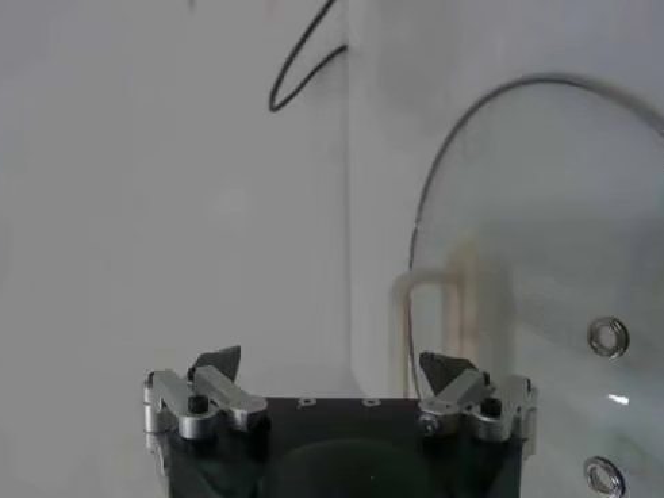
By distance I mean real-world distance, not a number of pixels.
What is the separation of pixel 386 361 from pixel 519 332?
264mm

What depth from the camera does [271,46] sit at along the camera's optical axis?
1.934 ft

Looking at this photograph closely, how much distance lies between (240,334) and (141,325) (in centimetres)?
12.9

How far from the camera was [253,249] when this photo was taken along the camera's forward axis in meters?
0.592

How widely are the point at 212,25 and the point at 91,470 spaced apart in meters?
0.605

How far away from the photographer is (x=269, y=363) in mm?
600

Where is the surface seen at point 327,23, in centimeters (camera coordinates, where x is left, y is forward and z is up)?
(0.6, 60.7, 30.7)

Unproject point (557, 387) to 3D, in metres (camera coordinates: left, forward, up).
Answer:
(-0.105, 0.211, -0.064)

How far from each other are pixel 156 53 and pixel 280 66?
163 millimetres

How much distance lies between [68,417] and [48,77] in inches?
17.07

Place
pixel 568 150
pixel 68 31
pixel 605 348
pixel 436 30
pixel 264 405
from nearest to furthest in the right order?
pixel 264 405, pixel 605 348, pixel 568 150, pixel 436 30, pixel 68 31

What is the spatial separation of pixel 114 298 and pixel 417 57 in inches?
17.97

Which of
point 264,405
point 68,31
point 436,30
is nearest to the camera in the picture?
point 264,405

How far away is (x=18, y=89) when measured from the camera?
0.533 metres

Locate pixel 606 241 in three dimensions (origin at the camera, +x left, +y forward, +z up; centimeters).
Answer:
(-11.1, 18.6, 0.3)

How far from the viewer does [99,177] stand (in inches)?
21.78

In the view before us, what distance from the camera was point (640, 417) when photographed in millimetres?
169

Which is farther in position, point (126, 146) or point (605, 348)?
point (126, 146)

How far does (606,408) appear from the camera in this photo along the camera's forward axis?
0.603 feet

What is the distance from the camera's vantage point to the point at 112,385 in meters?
0.561

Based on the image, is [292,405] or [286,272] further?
[286,272]

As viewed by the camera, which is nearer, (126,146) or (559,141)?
(559,141)

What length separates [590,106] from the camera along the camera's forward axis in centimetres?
19.8
